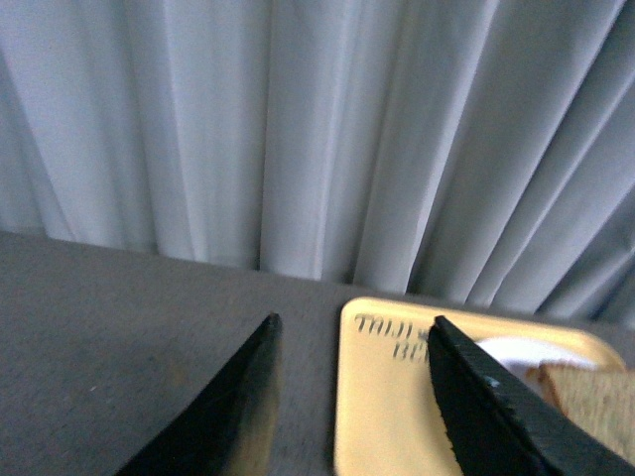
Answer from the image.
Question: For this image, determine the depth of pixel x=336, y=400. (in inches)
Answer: around 13.9 inches

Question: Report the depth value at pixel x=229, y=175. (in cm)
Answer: around 43.8 centimeters

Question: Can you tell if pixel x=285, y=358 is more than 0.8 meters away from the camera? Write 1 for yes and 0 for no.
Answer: 0

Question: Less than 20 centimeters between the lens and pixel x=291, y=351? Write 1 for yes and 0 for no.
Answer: 0

